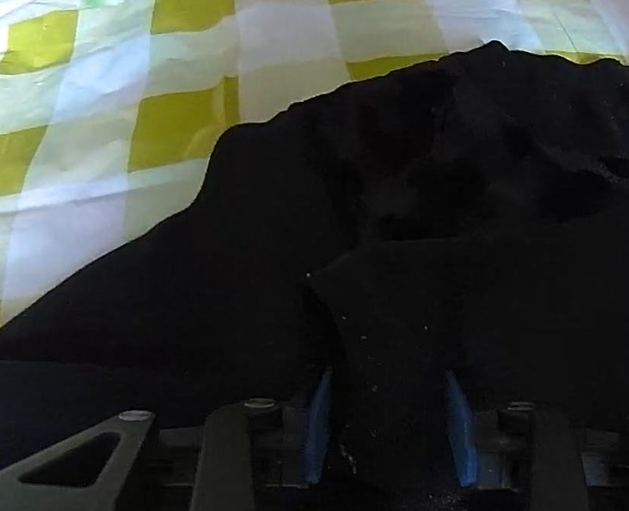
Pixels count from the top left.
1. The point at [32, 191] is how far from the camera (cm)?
Around 24.6 cm
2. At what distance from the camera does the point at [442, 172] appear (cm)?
Around 22.2 cm
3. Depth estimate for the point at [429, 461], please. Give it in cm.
Around 14.5 cm
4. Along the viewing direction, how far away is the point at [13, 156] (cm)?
Around 26.2 cm
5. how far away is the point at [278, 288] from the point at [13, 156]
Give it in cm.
Around 17.0 cm
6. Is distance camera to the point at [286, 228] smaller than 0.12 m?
Nope
